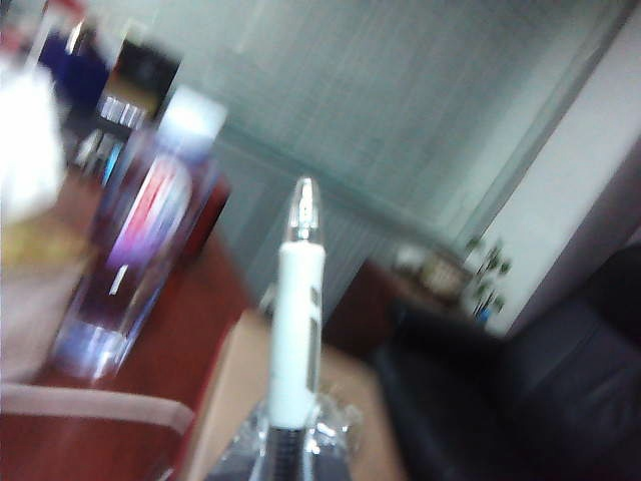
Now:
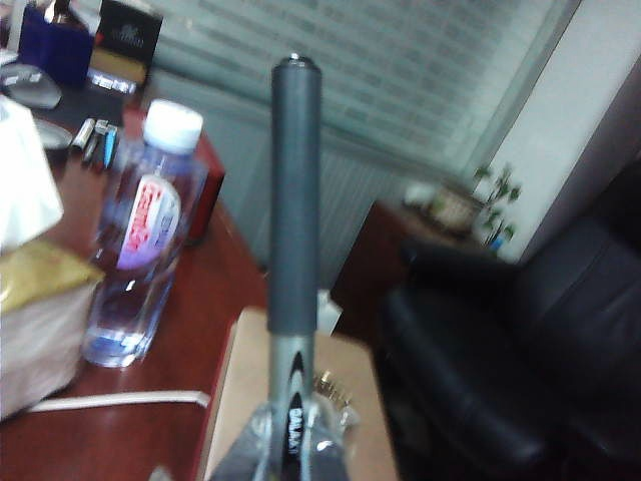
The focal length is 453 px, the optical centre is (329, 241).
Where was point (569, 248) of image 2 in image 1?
[557, 327]
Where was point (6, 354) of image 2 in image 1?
out of view
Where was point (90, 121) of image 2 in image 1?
[98, 135]
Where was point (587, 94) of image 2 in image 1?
[578, 181]
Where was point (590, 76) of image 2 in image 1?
[582, 164]
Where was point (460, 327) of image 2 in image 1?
[443, 397]
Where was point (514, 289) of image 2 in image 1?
[500, 364]
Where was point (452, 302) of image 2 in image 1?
[436, 370]
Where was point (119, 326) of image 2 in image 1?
[101, 321]
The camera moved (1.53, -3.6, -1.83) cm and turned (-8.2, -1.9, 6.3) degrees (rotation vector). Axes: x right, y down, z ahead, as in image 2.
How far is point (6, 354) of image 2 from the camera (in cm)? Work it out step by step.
In image 1: out of view, so can't triangulate
Depth by eye ≈ 23.5 cm
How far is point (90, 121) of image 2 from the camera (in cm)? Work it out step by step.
In image 1: (98, 135)
Lens distortion: small
Without the rotation = (98, 135) rotated by (8.2, 1.9, -6.3) degrees = (94, 93)
Shift in y = 93 − 121 = -28 px
Pixels from centre = 93 − 241 = -148 px
Depth = (focal length × move down − pixels from centre × move ahead) / shift = (453 × (-3.6) − (-148) × (-1.83)) / (-28) = (-1630.8 − 270.84) / (-28) = -1901.64 / (-28) = 67.9 cm
